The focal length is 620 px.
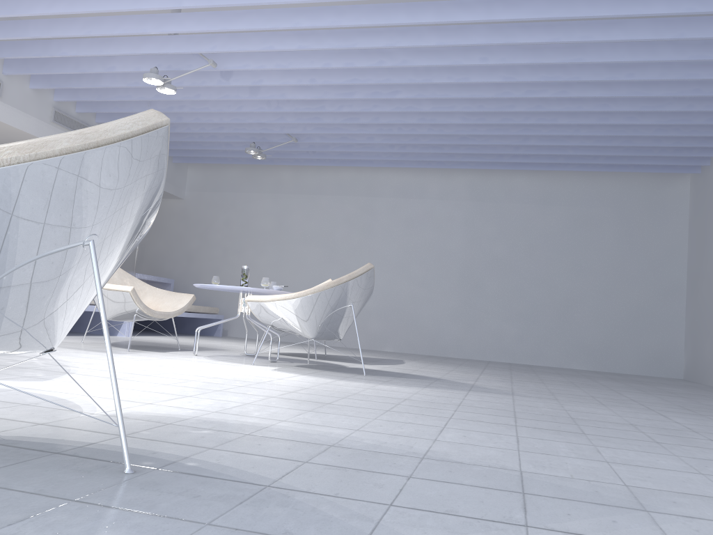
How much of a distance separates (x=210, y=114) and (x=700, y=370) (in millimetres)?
6194

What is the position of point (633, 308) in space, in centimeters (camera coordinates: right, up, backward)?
(348, -52, -776)

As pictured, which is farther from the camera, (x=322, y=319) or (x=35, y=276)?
(x=322, y=319)

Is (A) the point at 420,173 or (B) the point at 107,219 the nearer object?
(B) the point at 107,219

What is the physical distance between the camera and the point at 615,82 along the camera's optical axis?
529 centimetres

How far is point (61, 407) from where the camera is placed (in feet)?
6.34

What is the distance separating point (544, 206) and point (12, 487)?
7.79 m

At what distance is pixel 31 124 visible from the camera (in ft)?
20.9

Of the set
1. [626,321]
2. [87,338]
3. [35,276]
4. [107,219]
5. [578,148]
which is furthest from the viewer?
[626,321]

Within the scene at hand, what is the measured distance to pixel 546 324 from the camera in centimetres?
798

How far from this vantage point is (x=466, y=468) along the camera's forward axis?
155 centimetres

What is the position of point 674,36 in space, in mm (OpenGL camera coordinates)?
(2172, 1577, -4219)

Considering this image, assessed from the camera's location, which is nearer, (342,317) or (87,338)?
(342,317)

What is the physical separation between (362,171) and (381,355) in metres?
2.94

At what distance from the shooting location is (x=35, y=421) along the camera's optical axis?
169 centimetres

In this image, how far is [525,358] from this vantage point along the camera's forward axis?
315 inches

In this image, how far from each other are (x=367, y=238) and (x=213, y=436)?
23.2 ft

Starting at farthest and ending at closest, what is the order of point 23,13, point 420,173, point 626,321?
point 420,173
point 626,321
point 23,13

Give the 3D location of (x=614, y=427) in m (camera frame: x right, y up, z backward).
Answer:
(1.07, -0.66, -2.57)

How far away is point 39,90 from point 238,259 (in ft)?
11.6

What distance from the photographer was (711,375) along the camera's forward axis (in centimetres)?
652

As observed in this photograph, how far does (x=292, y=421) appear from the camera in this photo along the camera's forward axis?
80.6 inches

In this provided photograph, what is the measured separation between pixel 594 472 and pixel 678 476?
24 centimetres
